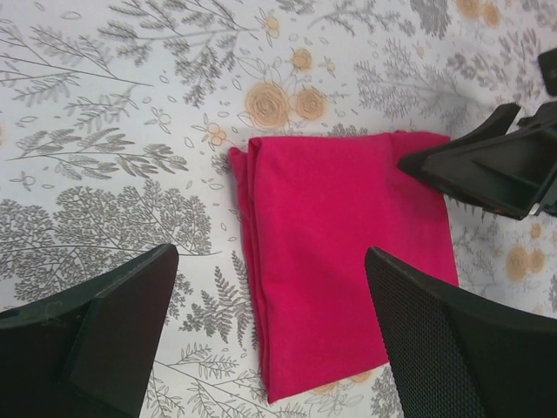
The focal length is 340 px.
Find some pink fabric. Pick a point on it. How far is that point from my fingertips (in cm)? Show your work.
Where the fingertips would meet: pixel (268, 253), depth ≈ 14.9 cm
Pink fabric: pixel (322, 199), depth ≈ 27.4 cm
Ahead = object depth - fingertip depth = 27.4 - 14.9 = 12.5 cm
Right of the fingertips ≈ 4.2 cm
Down from the fingertips ≈ -2.8 cm
Straight-line distance = √(ahead² + right² + down²) = √(12.5² + 4.2² + (-2.8)²) = 13.5 cm
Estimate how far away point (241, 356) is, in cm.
27.4
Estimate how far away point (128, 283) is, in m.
0.102
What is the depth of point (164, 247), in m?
0.138
